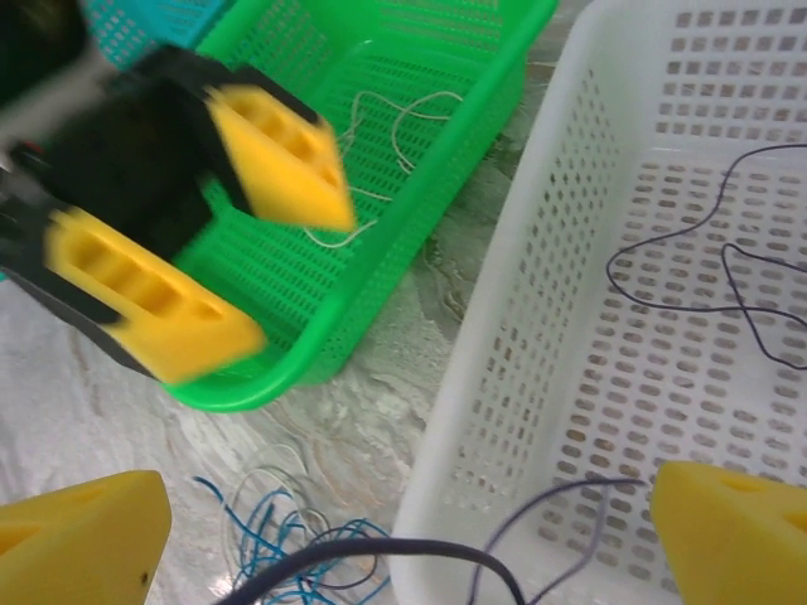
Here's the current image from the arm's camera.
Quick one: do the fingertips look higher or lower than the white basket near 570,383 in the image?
lower
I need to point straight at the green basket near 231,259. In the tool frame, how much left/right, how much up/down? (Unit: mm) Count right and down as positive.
[-152, +77]
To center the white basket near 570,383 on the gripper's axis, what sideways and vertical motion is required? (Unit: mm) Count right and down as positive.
[+100, +100]
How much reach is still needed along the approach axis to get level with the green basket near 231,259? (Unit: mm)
338
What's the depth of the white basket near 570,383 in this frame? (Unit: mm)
299
